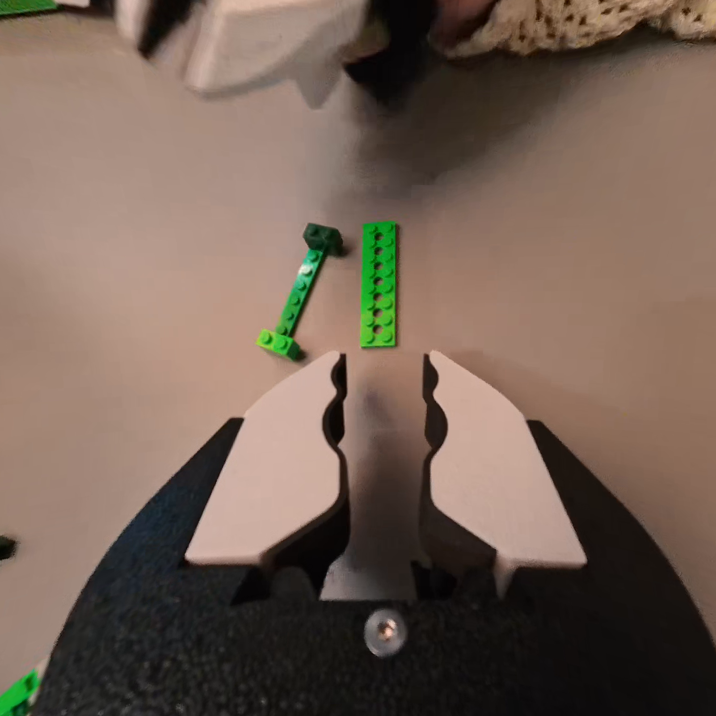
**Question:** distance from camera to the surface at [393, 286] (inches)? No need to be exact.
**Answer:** 7 inches

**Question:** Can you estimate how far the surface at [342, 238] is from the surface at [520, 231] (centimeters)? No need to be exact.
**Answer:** 9 centimeters

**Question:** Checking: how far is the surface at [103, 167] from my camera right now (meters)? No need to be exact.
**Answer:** 0.24 meters

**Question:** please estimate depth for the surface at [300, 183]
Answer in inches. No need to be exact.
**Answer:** 8 inches

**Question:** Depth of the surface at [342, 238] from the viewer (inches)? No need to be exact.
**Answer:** 7 inches

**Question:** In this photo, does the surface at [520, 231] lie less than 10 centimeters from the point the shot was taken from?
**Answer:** No

